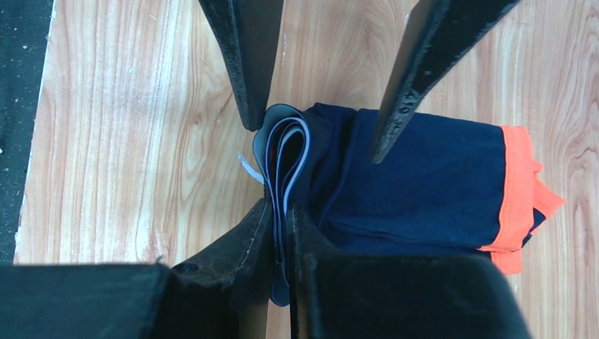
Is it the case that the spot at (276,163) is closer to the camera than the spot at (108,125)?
Yes

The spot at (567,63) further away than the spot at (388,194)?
Yes

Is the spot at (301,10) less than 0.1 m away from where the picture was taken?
No

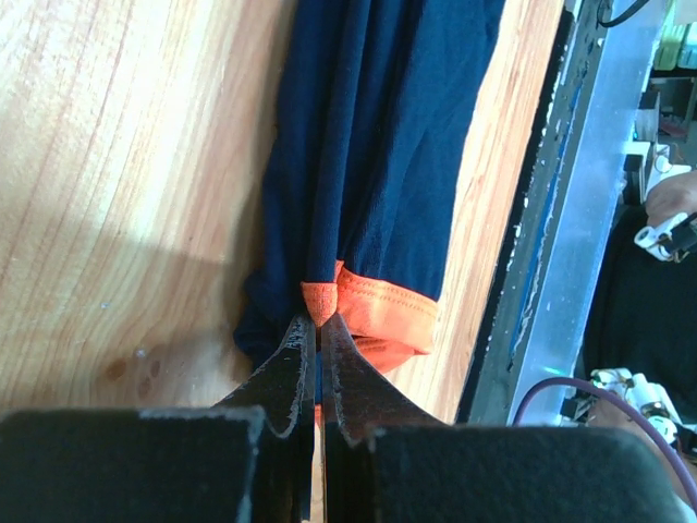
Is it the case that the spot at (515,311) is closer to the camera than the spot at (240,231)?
No

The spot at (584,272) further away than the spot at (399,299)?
Yes

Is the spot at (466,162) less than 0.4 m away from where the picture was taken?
Yes

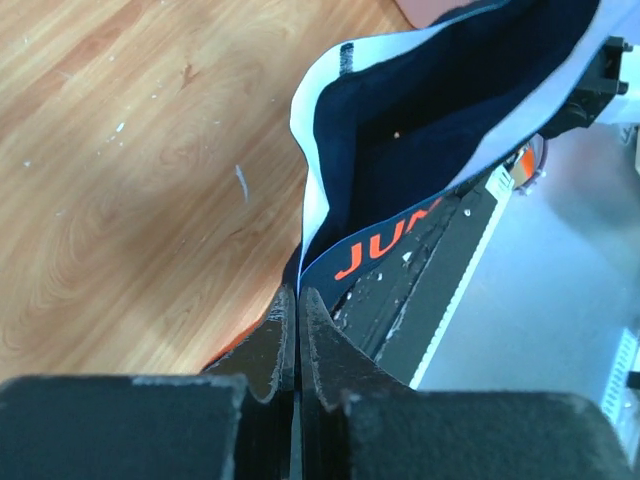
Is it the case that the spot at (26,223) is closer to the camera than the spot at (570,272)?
Yes

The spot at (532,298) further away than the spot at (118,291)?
Yes

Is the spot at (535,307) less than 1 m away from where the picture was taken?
Yes

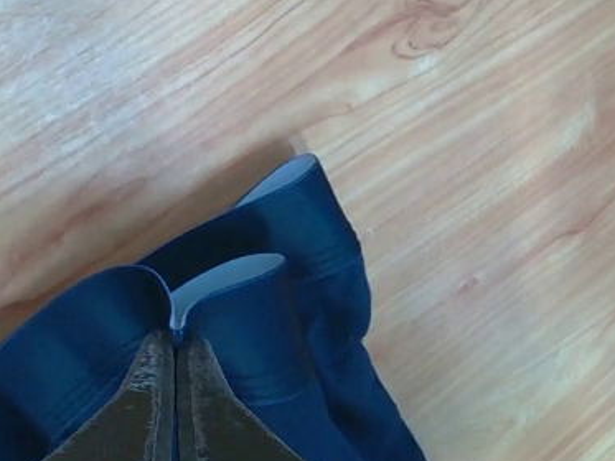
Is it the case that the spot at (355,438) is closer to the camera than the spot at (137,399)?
No

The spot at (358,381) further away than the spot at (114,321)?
Yes

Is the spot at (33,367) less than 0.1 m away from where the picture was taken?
No

